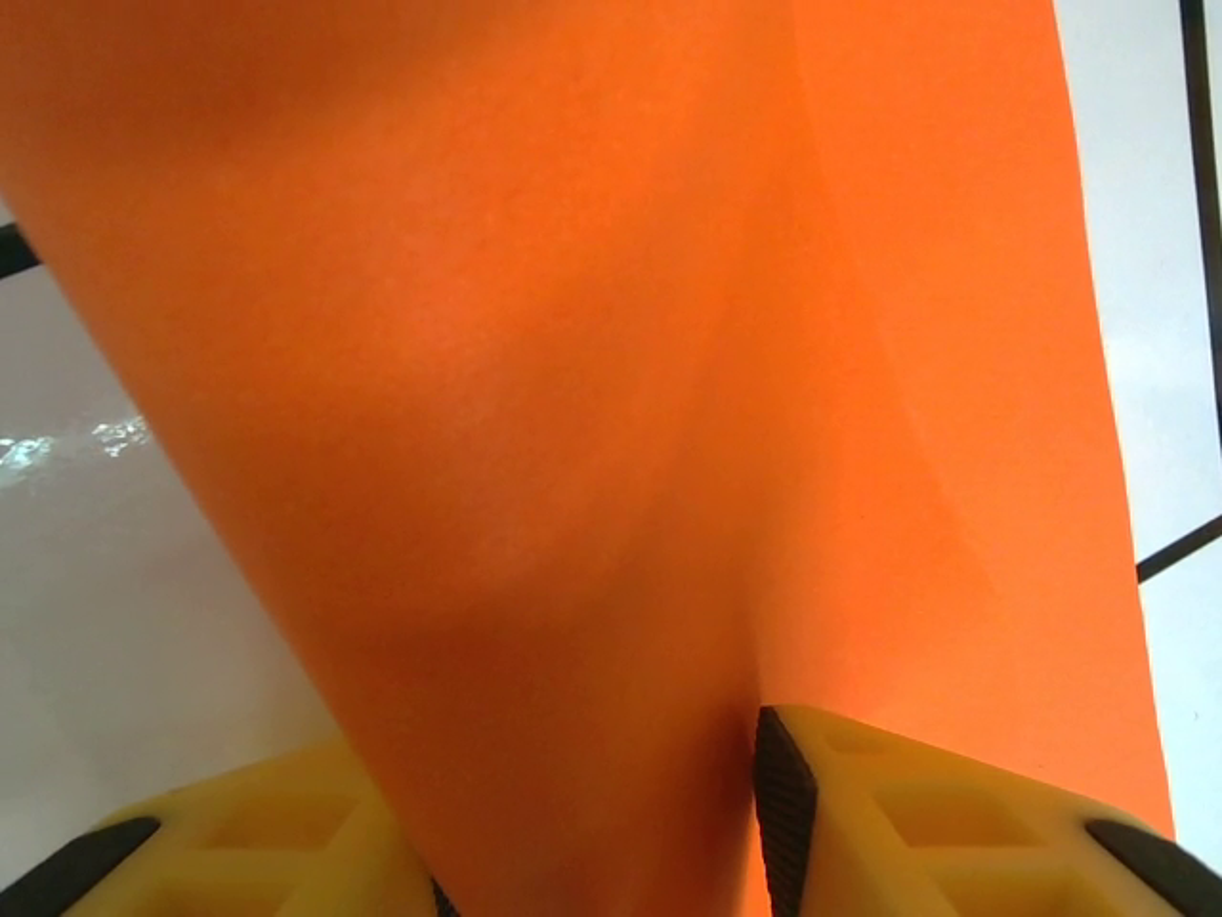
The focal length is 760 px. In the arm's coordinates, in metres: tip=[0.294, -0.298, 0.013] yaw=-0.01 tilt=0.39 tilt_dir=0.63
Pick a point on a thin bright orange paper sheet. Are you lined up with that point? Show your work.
Thin bright orange paper sheet: pixel (451, 373)
Spot straight below the gripper: (603, 712)
Error right in the picture: about -0.019 m
Error up in the picture: about 0.047 m
Picture right, in the arm's axes = (cos(yaw), sin(yaw)) = (cos(-0.01), sin(-0.01)) = (1.000, -0.010)
Picture up, in the arm's axes = (-sin(yaw), cos(yaw)) = (0.010, 1.000)
Move = error right * picture right + error up * picture up = -0.019 * (1.000, -0.010) + 0.047 * (0.010, 1.000) = (-0.019, 0.047) m
New position = tip + move = (0.294, -0.298) + (-0.019, 0.047) = (0.275, -0.251) m
Length of the move = sqrt((-0.019)^2 + 0.047^2) = 0.051 m
Lined up (within 0.02 m)? 0.051 >= 0.02, so no
